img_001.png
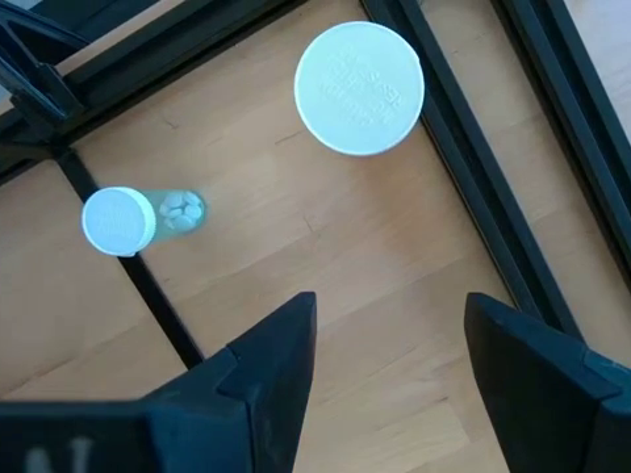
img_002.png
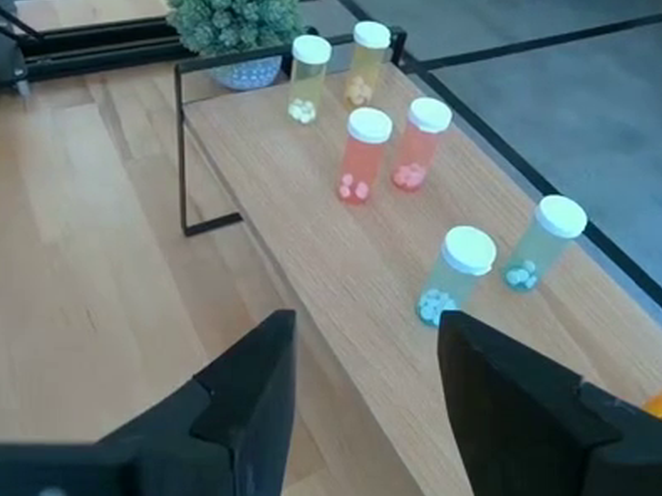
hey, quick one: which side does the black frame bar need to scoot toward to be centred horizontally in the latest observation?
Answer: Right
